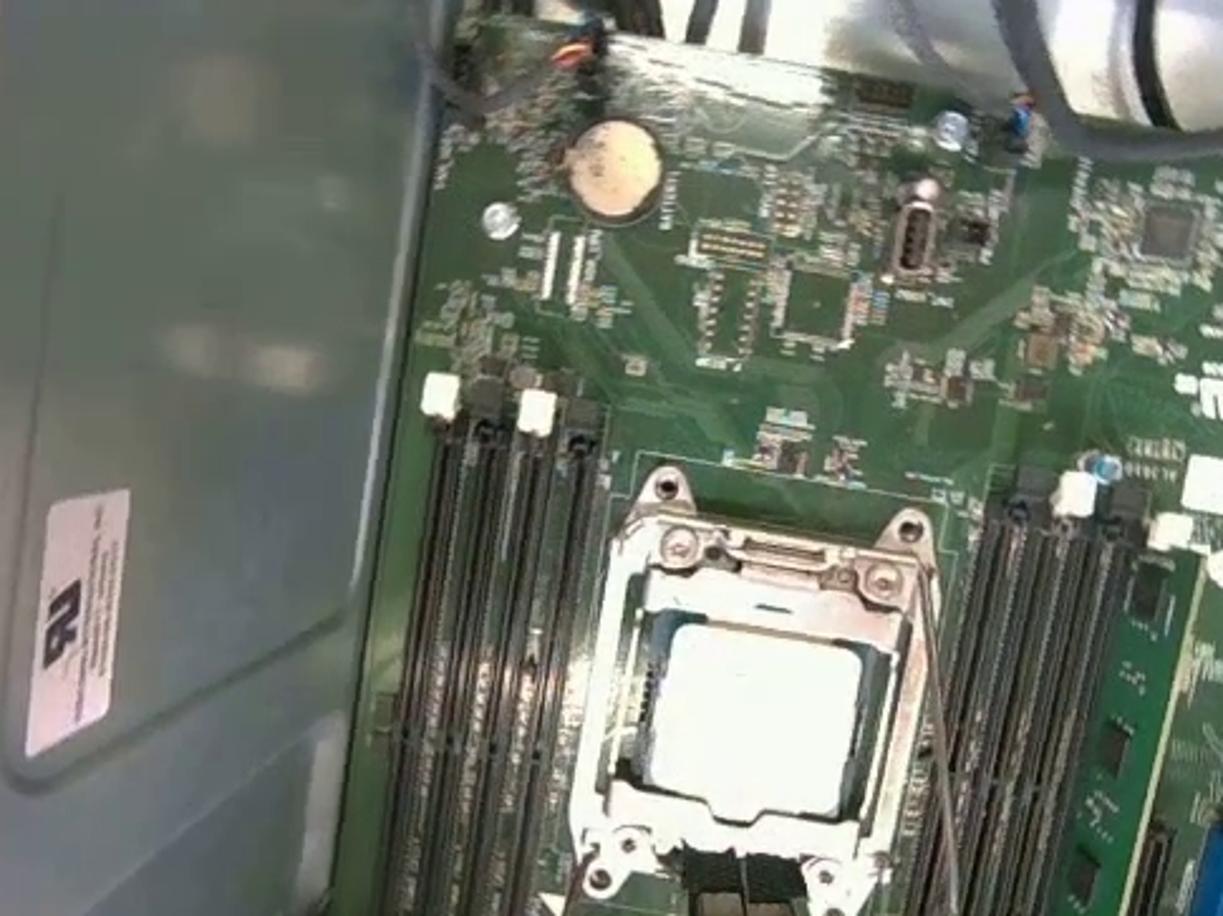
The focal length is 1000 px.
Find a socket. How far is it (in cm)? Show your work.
Position in the image: (750, 710)
Endpoints: (590, 674), (918, 731)
Span in the image = sqrt((918 - 590)^2 + (731 - 674)^2) = 333 px
Real span ≈ 7.7 cm
Distance from the camera = focal length * real span / span in the image = 1000 * 7.7 / 333 = 23.1 cm
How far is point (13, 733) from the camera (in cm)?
11.1
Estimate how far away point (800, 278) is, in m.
0.224
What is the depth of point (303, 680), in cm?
20.4
